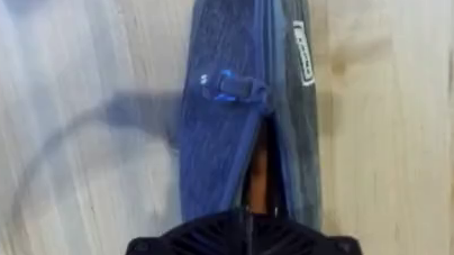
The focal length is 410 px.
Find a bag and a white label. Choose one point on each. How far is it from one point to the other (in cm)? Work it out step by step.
Bag: at (248, 91), depth ≈ 20.4 cm
White label: at (306, 78), depth ≈ 23.5 cm
Gap in the image plane ≈ 3.7 cm
Depth gap = 23.5 - 20.4 = 3.1 cm
Total distance = √(gap in the image plane² + depth gap²) = √(3.7² + 3.1²) = 4.8 cm
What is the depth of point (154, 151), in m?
0.294
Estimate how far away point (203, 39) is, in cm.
24.3
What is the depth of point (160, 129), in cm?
29.1
